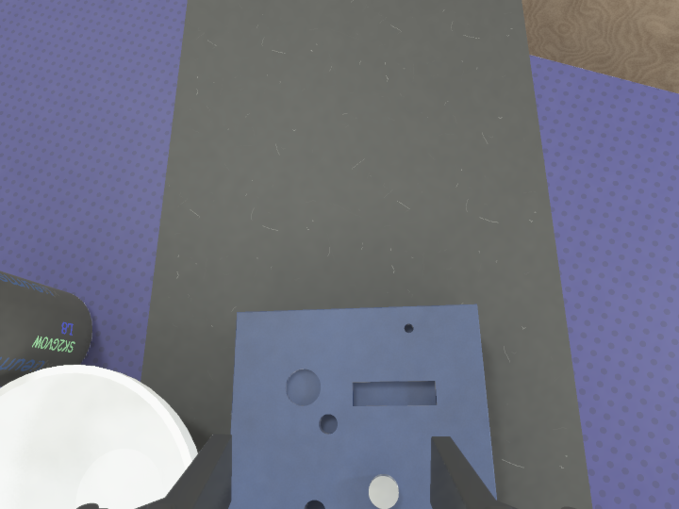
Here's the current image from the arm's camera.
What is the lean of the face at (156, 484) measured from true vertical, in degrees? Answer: 90 degrees
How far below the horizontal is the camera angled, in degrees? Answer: 72 degrees
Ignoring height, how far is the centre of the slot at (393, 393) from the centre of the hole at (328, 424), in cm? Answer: 4 centimetres
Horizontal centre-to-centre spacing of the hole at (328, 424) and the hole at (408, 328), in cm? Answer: 7 centimetres
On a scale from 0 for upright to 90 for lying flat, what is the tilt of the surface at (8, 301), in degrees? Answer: 0 degrees
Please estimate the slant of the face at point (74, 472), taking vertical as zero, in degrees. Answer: 54 degrees
